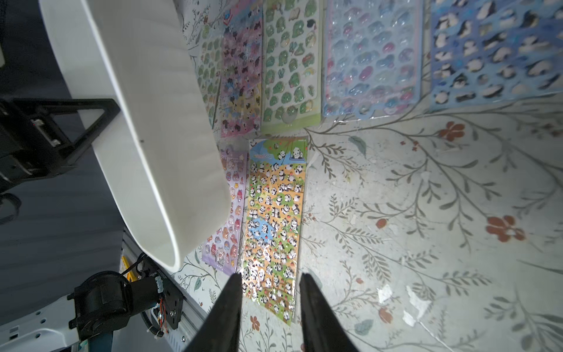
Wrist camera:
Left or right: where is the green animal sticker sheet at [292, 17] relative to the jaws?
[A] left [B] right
B
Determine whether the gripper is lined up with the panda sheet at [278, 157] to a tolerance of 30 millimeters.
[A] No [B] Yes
B
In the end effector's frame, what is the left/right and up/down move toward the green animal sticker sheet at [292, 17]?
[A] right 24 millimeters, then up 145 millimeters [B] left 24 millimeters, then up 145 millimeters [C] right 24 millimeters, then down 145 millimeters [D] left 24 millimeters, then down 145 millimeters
A
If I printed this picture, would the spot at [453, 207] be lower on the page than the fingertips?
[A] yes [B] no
B
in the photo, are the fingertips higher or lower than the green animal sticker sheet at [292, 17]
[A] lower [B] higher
A
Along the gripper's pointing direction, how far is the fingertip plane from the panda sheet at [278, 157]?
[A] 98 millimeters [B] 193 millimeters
B
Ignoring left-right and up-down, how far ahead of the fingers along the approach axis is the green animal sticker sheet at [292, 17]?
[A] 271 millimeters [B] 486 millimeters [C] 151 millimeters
A
